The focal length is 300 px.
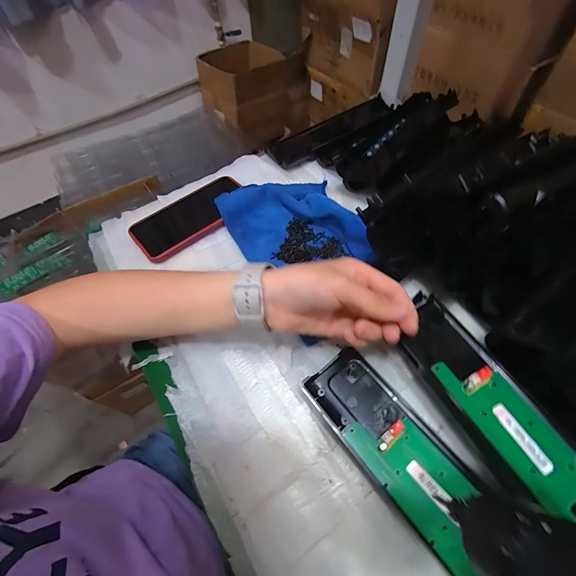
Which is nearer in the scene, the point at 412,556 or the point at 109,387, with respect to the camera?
the point at 412,556

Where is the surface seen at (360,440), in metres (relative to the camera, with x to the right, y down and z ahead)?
(0.061, 0.130, 0.259)

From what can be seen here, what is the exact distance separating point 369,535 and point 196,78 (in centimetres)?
174.9

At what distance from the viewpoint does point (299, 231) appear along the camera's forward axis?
0.397 metres

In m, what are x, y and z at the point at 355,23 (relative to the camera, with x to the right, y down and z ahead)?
(0.262, -1.033, 1.181)

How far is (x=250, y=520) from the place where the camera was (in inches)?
9.44

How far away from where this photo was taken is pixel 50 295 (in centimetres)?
28.0

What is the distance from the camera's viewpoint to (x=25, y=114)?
1173mm

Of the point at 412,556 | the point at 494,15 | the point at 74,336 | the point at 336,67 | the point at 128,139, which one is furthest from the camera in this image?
the point at 336,67

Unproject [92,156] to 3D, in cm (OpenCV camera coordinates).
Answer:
(-80.8, -54.4, 125.5)

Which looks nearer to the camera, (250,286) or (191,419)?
(250,286)

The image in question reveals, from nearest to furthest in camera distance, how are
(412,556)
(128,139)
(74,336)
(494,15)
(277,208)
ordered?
1. (412,556)
2. (74,336)
3. (277,208)
4. (494,15)
5. (128,139)

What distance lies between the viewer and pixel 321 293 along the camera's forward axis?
0.234 metres

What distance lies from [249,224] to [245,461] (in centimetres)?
27.6

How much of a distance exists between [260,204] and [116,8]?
4.174ft

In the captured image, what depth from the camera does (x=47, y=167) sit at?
1323 millimetres

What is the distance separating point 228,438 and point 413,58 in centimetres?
61.4

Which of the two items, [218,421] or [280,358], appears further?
[280,358]

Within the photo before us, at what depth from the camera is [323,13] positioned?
1304 mm

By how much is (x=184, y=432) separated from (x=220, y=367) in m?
0.065

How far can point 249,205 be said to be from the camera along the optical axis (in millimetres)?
415

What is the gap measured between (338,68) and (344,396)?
1728 mm

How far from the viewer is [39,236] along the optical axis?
35.35 inches
